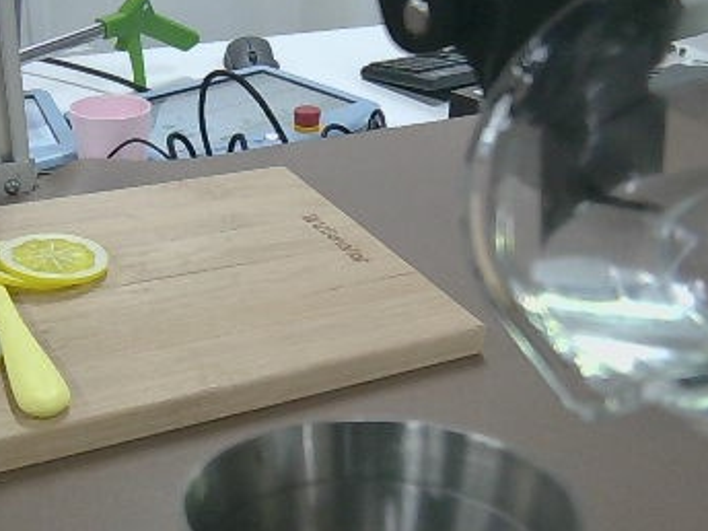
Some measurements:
Along the viewing direction, how far away is the surface at (x=313, y=231)? I need it in centimetres.
Answer: 57.2 centimetres
How far does the surface at (x=250, y=488) lie from the point of view of this shot? I need it in centimetres.
Answer: 12.5 centimetres
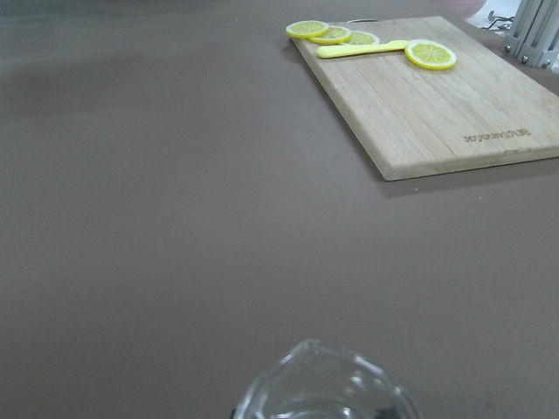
Along the viewing direction, how far away is the surface at (x=198, y=172)? I need it in centimetres.
Answer: 35.0 centimetres
How far does the surface at (x=497, y=142) lie from the point of view of this shot? I need it in centimetres.
Answer: 36.9 centimetres
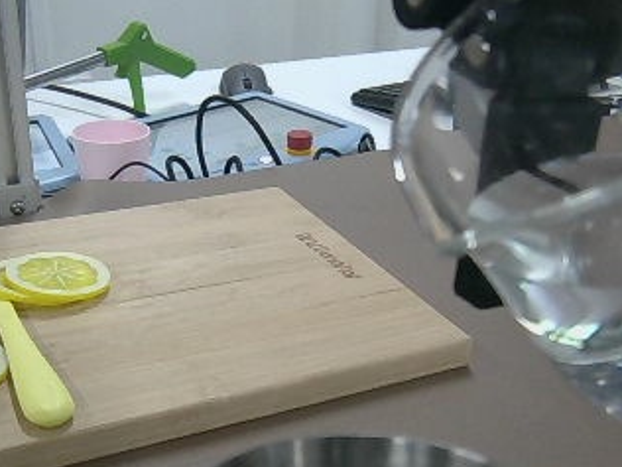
Along the viewing direction, how far away is the surface at (x=607, y=308)? I need it in centimetres.
Answer: 12.3 centimetres
How far does the surface at (x=205, y=328) lie from the point of view of this shot? I need it in centimetres.
Answer: 47.6 centimetres
